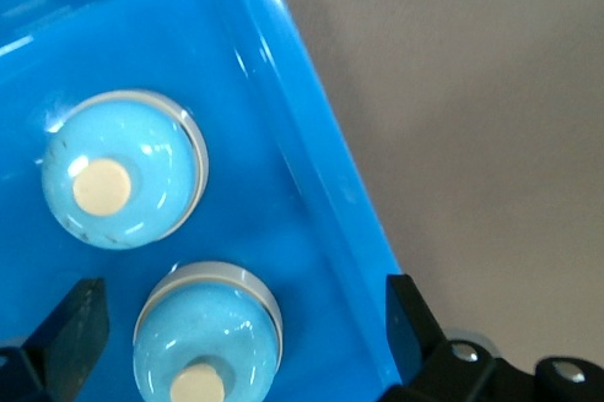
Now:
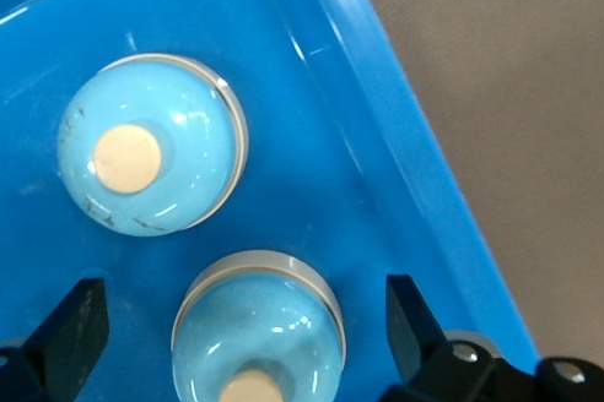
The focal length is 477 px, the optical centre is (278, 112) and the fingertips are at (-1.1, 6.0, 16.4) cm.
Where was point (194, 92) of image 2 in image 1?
[160, 128]
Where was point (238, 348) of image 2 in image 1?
[190, 346]
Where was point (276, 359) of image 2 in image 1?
[221, 356]
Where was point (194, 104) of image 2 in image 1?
[160, 139]
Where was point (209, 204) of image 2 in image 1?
[172, 222]
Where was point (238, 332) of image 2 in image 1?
[191, 332]
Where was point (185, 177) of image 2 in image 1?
[152, 200]
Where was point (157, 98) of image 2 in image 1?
[129, 134]
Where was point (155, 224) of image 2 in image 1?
[123, 241]
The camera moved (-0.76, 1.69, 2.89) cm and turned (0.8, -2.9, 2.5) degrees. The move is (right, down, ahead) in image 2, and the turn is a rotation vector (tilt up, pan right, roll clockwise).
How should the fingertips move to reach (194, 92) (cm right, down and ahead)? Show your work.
In image 1: (160, 128)
Lens distortion: small
Corrected for the turn = (160, 128) rotated by (-0.8, 2.9, -2.5) degrees = (186, 139)
Disparity in y = 139 - 92 = 47 px
Pixels from centre = 139 - 112 = 27 px
Depth = (focal length * move down - pixels from centre * move ahead) / disparity = (477 * 1.69 - 27 * 2.89) / 47 = (806.13 - 78.03) / 47 = 728.1 / 47 = 15.5 cm
Right of the camera = (x - centre x) * depth / focal length = (194 - 278) * 15.5 / 477 = -2.7 cm
Down from the camera = (y - centre y) * depth / focal length = (92 - 112) * 15.5 / 477 = -0.6 cm
Offset = (right, down, depth) - fingertips = (-2.7, -0.6, 15.5) - (-1.1, 6.0, 16.4) = (-1.6, -6.6, -0.9) cm
Between the fingers? no
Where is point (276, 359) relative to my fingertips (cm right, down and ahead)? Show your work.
In image 1: (221, 356)
Lens distortion: small
Corrected for the turn = (221, 356) rotated by (-0.8, 2.9, -2.5) degrees = (256, 365)
Disparity in x = 256 - 276 = -20 px
Pixels from centre = 256 - 278 = -22 px
Depth = (focal length * move right - pixels from centre * move ahead) / disparity = (477 * (-0.76) - (-22) * 2.89) / (-20) = (-362.52 - (-63.58)) / (-20) = -298.94 / (-20) = 14.9 cm
Right of the camera = (x - centre x) * depth / focal length = (276 - 278) * 14.9 / 477 = -0.1 cm
Down from the camera = (y - centre y) * depth / focal length = (359 - 112) * 14.9 / 477 = 7.7 cm
Offset = (right, down, depth) - fingertips = (-0.1, 7.7, 14.9) - (-1.1, 6.0, 16.4) = (1.0, 1.7, -1.5) cm
Between the fingers? maybe
